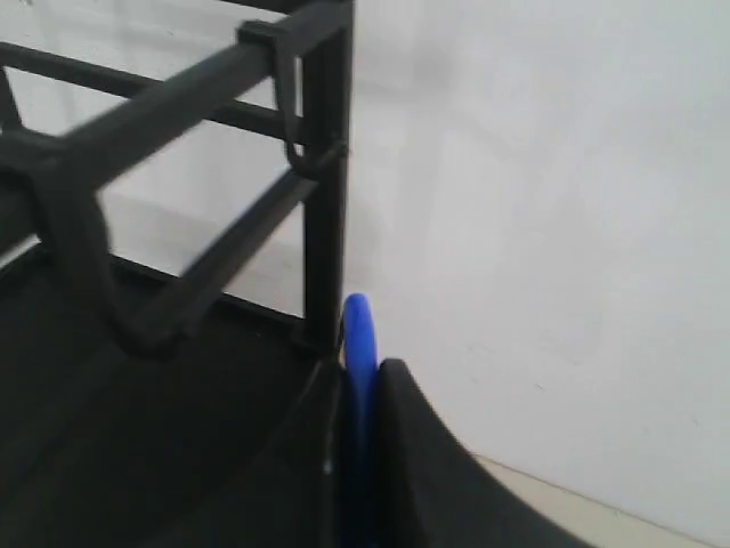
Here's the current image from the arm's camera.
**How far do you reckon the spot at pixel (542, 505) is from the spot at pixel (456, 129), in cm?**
Going straight from the spot at pixel (542, 505) to the spot at pixel (456, 129) covers 32.9 cm.

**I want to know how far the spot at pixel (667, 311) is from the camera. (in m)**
The distance between the lens and the spot at pixel (667, 311) is 0.354 m.

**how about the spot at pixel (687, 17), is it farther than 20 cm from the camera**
Yes.

